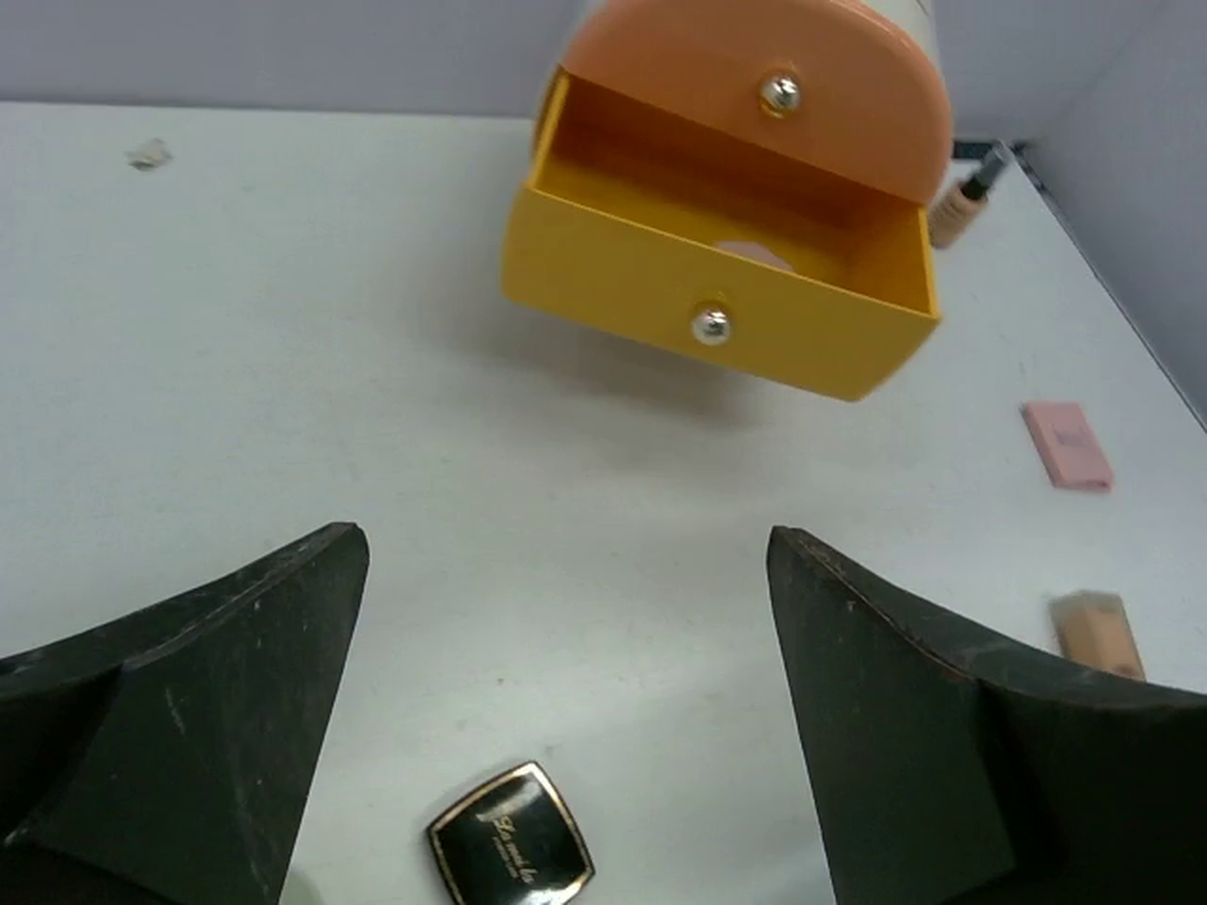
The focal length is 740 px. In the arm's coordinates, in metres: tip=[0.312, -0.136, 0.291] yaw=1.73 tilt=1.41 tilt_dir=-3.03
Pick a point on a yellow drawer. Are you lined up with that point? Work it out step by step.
Yellow drawer: at (604, 283)
Where the gripper would land if it went straight down: (439, 749)
Error right in the picture ≈ 0.050 m
Error up in the picture ≈ 0.211 m
Picture right, in the arm's axes = (cos(yaw), sin(yaw)) = (cos(1.73), sin(1.73)) = (-0.159, 0.987)
Picture up, in the arm's axes = (-sin(yaw), cos(yaw)) = (-0.987, -0.159)
Move = error right × picture right + error up × picture up = 0.050 × (-0.159, 0.987) + 0.211 × (-0.987, -0.159) = (-0.216, 0.016) m
Target = tip + move = (0.312, -0.136) + (-0.216, 0.016) = (0.096, -0.120) m
Distance to move = √((-0.216)² + 0.016²) = 0.217 m
Lined up (within 0.02 m)? 0.217 ≥ 0.02, so no
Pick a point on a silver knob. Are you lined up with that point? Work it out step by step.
Silver knob: at (776, 91)
Where the gripper would land if it went straight down: (439, 749)
Error right in the picture ≈ 0.116 m
Error up in the picture ≈ 0.282 m
Picture right, in the arm's axes = (cos(yaw), sin(yaw)) = (cos(1.73), sin(1.73)) = (-0.159, 0.987)
Picture up, in the arm's axes = (-sin(yaw), cos(yaw)) = (-0.987, -0.159)
Move = error right × picture right + error up × picture up = 0.116 × (-0.159, 0.987) + 0.282 × (-0.987, -0.159) = (-0.297, 0.070) m
Target = tip + move = (0.312, -0.136) + (-0.297, 0.070) = (0.015, -0.066) m
Distance to move = √((-0.297)² + 0.070²) = 0.305 m
Lined up (within 0.02 m)? 0.305 ≥ 0.02, so no
